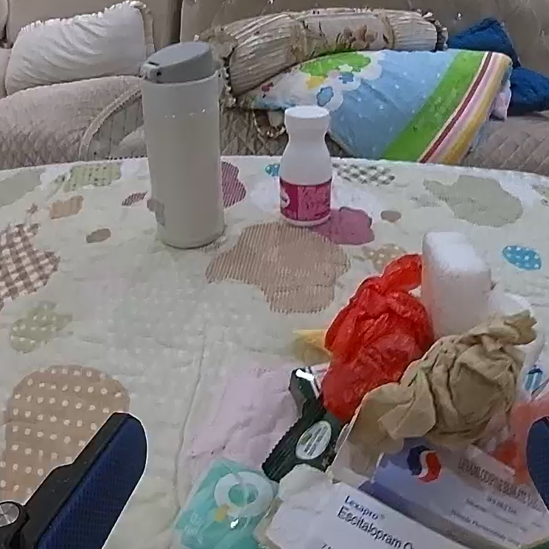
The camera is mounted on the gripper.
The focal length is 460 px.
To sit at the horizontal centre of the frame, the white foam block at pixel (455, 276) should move left.
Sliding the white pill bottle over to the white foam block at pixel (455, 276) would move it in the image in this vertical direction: down.
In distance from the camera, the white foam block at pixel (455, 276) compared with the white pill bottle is closer.
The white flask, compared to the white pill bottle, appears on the left side in the image.
